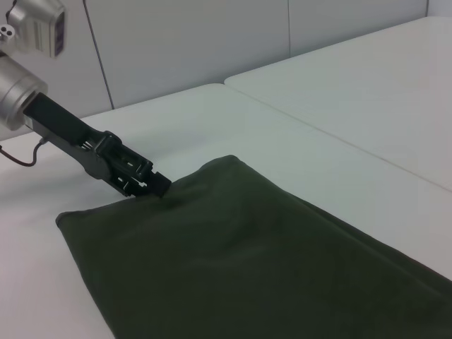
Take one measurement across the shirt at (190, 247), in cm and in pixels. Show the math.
True size ≈ 29.6 cm
Opposite edges: (68, 247), (390, 247)
Size in pixels = 390 − 68 = 322 px
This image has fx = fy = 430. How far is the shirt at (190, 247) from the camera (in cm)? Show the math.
Depth = focal length × true size ÷ size in pixels = 430 × 29.6 ÷ 322 = 39.5 cm
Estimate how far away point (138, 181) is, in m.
0.464
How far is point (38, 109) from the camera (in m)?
0.447
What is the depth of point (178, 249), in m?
0.393
